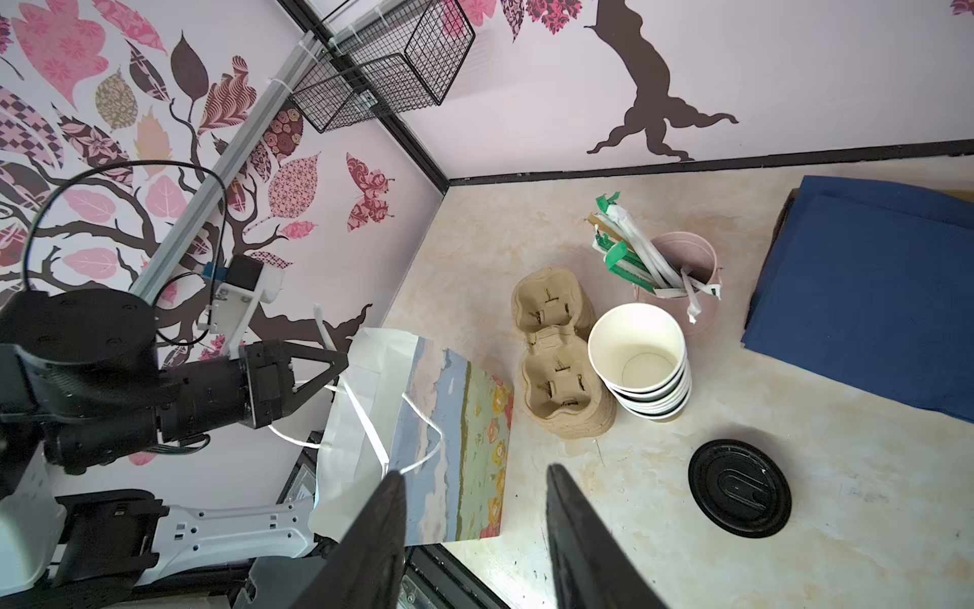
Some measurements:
Operator: Distance the end effector must still advance to draw level with the black lid seen at [738, 485]?
[A] 4 centimetres
[B] 19 centimetres
[C] 9 centimetres
[D] 42 centimetres
Robot: B
Operator: Estimate how far the black lid seen at [738, 485] sits to the left or right of the gripper tips.
[A] right: 30 centimetres
[B] left: 30 centimetres
Robot: A
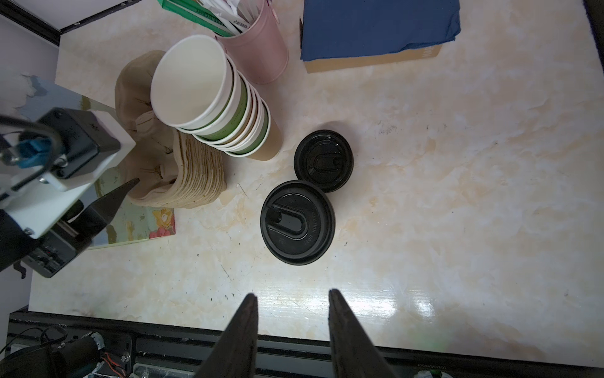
Operator: Distance the end effector must still advance to draw level with the lid seen at [296, 214]?
[A] 4 centimetres
[B] 2 centimetres
[C] 7 centimetres
[D] 13 centimetres
Robot: D
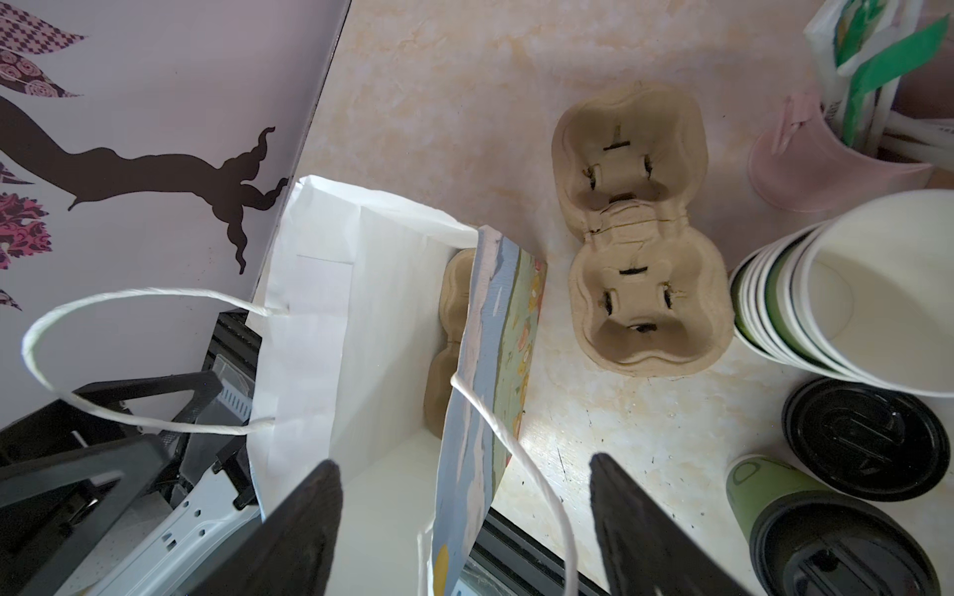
Operator: Distance the end effector must still advance to draw level with the black lid seen at [849, 429]?
[A] 7 centimetres
[B] 14 centimetres
Robot: B
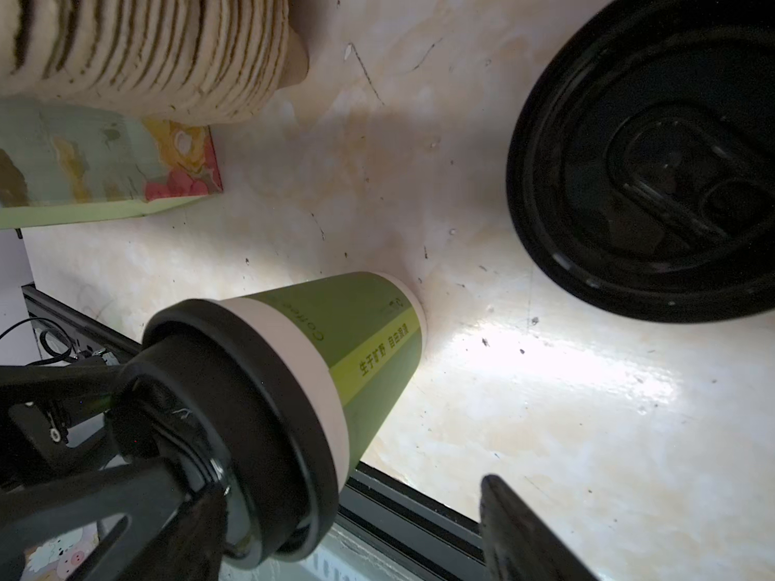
Operator: Distance the end effector must still advance to draw level with the black lid seen at [686, 180]?
[A] 9 centimetres
[B] 5 centimetres
Robot: B
